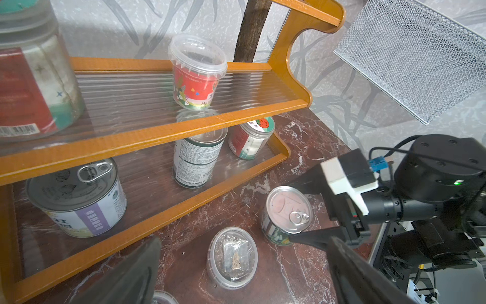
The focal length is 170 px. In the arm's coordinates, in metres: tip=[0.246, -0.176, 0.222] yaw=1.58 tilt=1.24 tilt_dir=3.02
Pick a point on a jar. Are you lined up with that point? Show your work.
Jar: at (41, 99)
Going straight down, the gripper lands at: (189, 291)
Gap right in the picture ≈ -0.156 m
Gap up in the picture ≈ 0.088 m
Picture right, in the arm's axes = (cos(yaw), sin(yaw)) = (cos(1.58), sin(1.58)) = (-0.009, 1.000)
Picture up, in the arm's axes = (-sin(yaw), cos(yaw)) = (-1.000, -0.009)
Move = gap right · picture right + gap up · picture up = -0.156 · (-0.009, 1.000) + 0.088 · (-1.000, -0.009) = (-0.087, -0.157) m
New position = tip + move = (0.246, -0.176) + (-0.087, -0.157) = (0.159, -0.333) m
Length of the move = √((-0.087)² + (-0.157)²) = 0.179 m
Lined up (within 0.02 m)? 0.179 ≥ 0.02, so no
